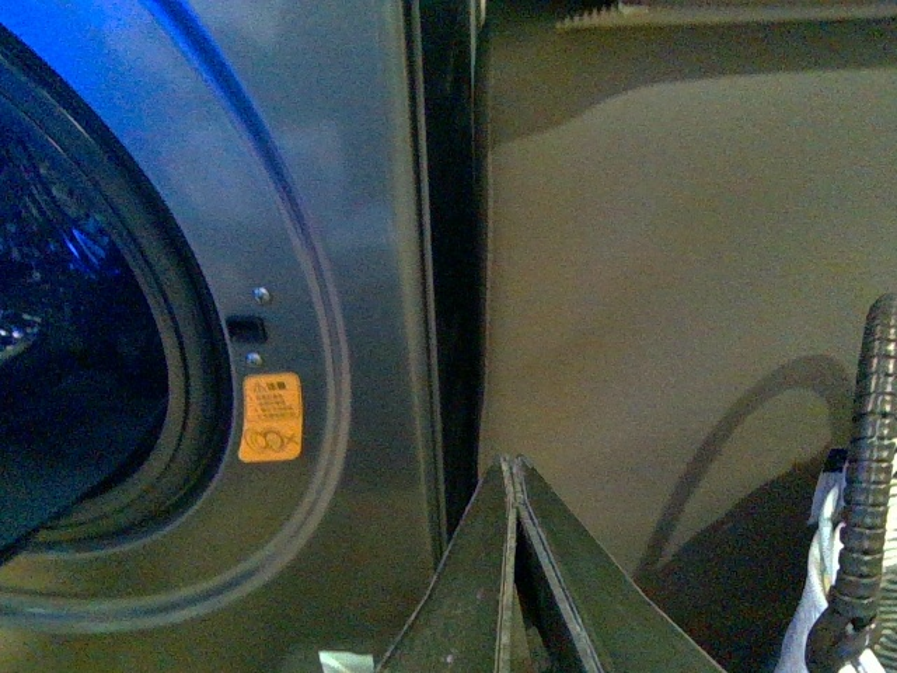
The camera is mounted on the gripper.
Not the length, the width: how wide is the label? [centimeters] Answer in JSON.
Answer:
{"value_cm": 3.5}
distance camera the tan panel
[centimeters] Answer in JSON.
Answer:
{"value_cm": 26.3}
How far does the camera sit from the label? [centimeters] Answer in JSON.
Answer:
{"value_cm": 30.5}
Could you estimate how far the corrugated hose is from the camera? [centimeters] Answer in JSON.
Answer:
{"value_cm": 17.1}
